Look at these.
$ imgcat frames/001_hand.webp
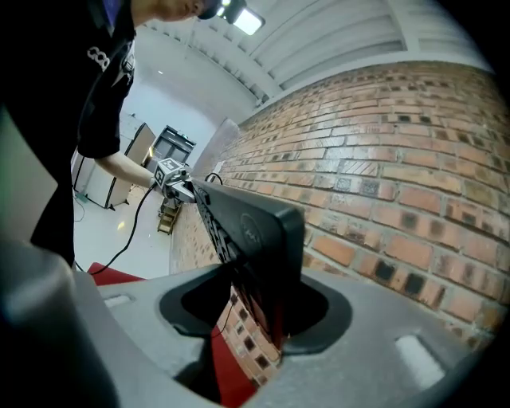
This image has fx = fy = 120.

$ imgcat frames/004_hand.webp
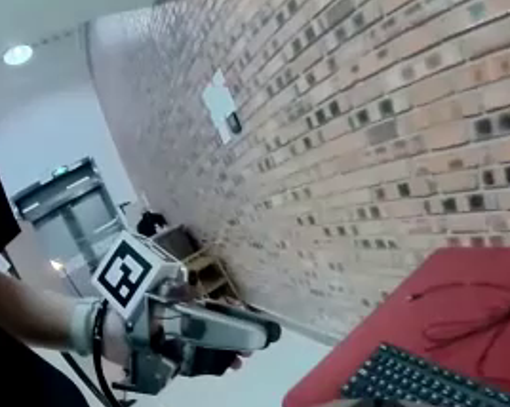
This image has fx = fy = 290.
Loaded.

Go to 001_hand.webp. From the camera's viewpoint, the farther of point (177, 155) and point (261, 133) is point (177, 155).
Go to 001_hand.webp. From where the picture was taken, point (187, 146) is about 519.1 centimeters away.
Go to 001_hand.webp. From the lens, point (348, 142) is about 34.1 centimeters away.
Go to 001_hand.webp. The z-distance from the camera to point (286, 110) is 80.6 centimeters.
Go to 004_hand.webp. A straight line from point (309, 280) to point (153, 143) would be 240.3 centimeters long.
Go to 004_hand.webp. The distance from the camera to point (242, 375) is 193.0 centimeters.
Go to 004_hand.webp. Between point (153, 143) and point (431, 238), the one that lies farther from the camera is point (153, 143).
